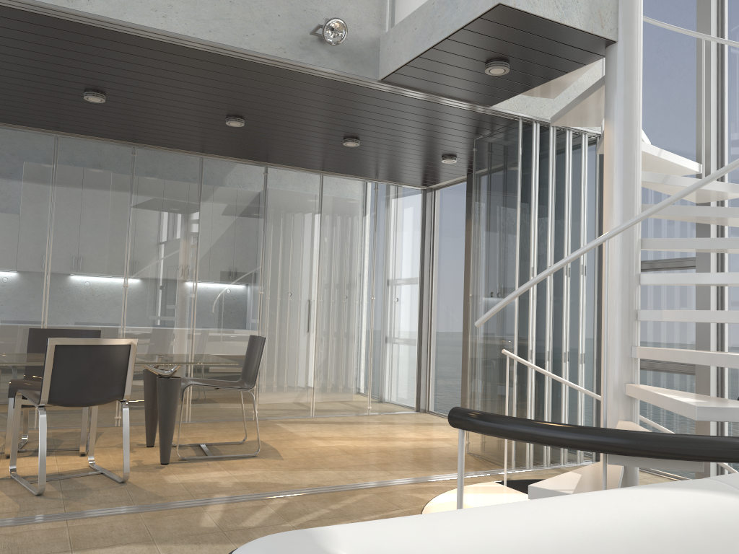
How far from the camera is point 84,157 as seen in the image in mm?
5979

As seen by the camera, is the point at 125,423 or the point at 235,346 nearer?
the point at 125,423

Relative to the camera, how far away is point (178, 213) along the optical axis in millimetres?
6368

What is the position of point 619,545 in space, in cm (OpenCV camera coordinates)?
(52, 55, 132)

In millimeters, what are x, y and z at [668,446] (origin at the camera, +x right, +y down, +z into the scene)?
(1134, 644, 2426)

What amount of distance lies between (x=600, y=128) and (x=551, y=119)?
876mm

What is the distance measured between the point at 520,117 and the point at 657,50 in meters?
1.25

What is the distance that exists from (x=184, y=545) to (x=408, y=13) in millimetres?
3654

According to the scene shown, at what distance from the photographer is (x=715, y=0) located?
4.57 m

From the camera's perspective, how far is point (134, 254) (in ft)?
20.1

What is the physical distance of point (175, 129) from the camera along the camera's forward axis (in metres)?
5.62

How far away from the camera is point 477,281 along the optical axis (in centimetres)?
535

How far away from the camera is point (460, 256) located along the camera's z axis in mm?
7233

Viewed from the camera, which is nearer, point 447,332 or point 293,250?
point 293,250

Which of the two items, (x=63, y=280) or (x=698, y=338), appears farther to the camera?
(x=63, y=280)

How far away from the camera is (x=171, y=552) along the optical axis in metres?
2.94

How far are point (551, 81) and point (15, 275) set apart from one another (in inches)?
187

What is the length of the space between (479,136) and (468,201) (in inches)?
58.9

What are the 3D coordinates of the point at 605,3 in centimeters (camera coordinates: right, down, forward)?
(131, -152, 355)

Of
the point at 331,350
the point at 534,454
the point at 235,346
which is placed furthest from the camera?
the point at 331,350

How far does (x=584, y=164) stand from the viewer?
5224 millimetres

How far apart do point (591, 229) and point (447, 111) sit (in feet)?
5.17

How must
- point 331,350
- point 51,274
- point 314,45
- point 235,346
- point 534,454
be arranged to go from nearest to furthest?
point 314,45 → point 534,454 → point 51,274 → point 235,346 → point 331,350
